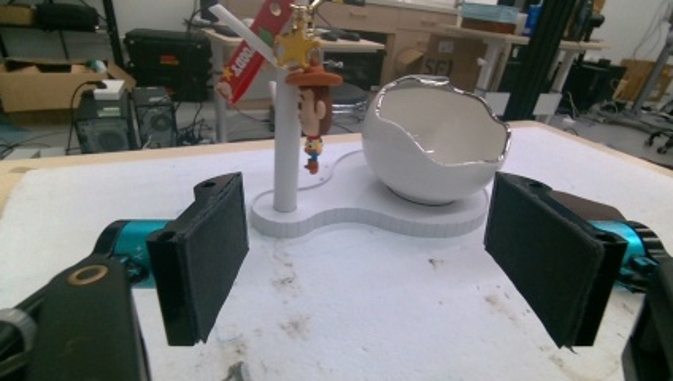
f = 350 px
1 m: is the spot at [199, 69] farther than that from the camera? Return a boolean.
true
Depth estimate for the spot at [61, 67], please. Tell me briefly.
Close to 2.04 m.
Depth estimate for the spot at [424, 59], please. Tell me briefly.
Maybe 2.51 m.
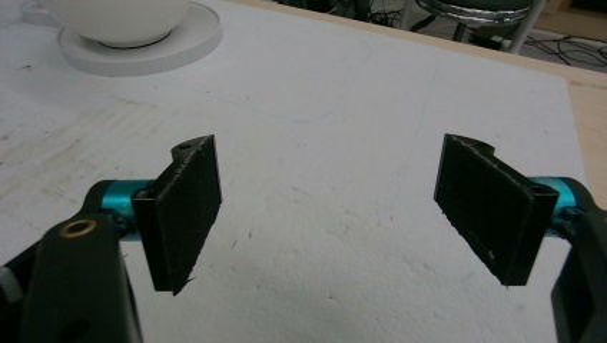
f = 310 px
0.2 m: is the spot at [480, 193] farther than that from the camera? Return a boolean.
false
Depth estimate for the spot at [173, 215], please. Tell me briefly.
Close to 0.08 m.
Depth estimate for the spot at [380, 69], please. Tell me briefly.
Maybe 0.32 m.
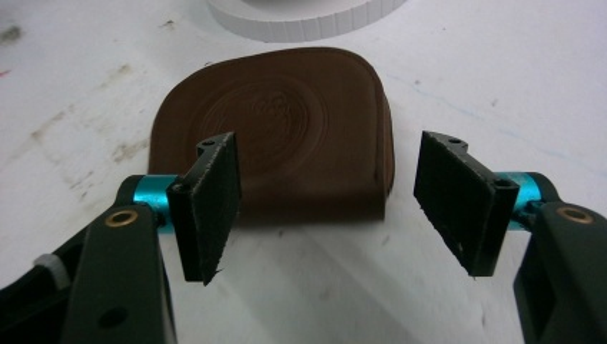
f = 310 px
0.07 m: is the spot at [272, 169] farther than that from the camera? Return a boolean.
true
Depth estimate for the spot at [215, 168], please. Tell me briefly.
Close to 0.08 m.
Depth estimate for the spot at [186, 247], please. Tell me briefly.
Maybe 0.07 m.
